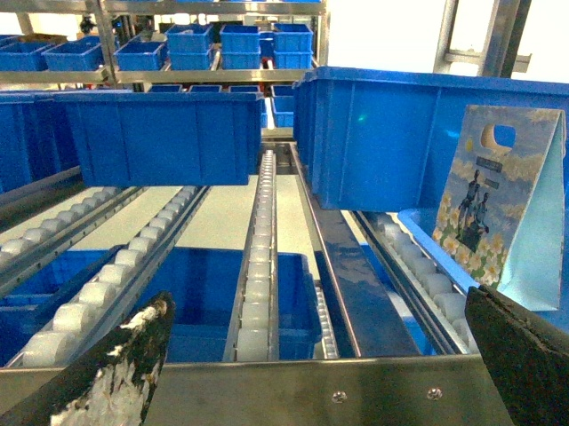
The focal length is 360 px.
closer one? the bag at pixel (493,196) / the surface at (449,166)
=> The bag at pixel (493,196)
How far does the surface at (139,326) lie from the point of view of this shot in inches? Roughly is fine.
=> About 3 inches
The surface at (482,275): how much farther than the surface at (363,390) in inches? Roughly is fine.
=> About 4 inches
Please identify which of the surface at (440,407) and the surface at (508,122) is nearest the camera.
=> The surface at (440,407)
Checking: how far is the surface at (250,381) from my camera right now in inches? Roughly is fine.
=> About 8 inches
